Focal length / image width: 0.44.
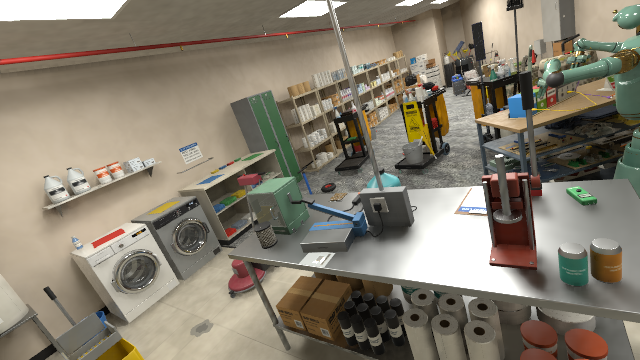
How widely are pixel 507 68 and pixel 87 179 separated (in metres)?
5.235

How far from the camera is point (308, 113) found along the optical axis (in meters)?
5.854

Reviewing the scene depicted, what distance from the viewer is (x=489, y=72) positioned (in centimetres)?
393.6

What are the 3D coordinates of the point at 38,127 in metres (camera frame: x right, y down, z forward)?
(-2.921, -0.545, 3.018)

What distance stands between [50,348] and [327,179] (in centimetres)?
411.3

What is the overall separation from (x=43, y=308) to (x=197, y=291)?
1.483m

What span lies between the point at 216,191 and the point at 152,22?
2436mm

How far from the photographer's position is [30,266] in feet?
9.517

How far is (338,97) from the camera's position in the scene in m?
6.725

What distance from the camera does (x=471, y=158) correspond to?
4.133 meters

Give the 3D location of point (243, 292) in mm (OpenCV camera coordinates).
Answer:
(-756, 1112, 2874)

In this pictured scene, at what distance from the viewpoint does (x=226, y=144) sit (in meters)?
4.811

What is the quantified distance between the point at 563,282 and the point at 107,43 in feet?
13.196

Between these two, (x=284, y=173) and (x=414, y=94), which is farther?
(x=284, y=173)

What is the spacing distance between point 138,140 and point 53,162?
0.889 metres

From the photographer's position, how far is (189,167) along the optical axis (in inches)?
168.47

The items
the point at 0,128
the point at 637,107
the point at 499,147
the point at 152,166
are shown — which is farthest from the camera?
the point at 152,166

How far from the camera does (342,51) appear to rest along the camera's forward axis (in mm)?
1267

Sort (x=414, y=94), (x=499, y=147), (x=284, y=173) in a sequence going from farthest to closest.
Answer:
1. (x=284, y=173)
2. (x=414, y=94)
3. (x=499, y=147)

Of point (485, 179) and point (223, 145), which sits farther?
point (223, 145)

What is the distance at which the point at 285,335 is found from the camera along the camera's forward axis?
2212 millimetres

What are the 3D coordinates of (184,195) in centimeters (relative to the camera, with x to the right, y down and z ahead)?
(-190.5, 21.8, 408.8)

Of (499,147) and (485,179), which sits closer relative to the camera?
(485,179)
